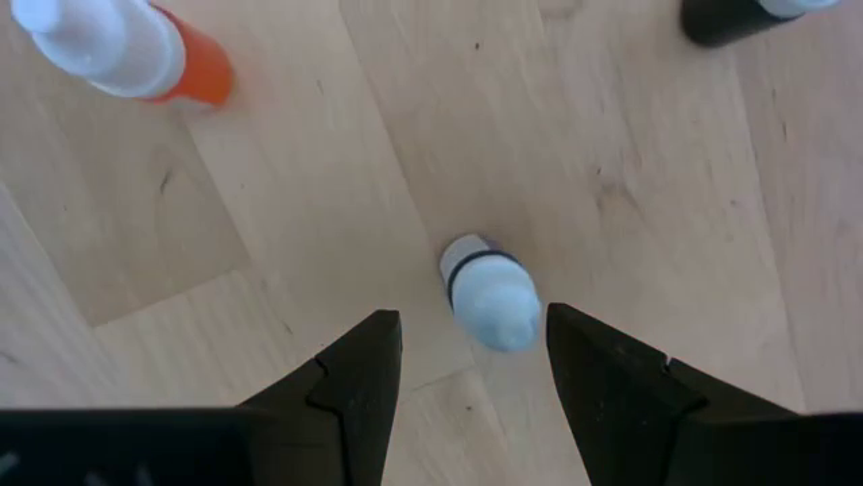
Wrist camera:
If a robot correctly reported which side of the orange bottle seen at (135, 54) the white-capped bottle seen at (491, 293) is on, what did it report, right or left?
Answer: right
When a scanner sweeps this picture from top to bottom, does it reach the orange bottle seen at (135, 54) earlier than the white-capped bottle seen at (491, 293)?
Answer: yes
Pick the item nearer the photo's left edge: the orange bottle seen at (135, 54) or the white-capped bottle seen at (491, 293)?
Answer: the orange bottle
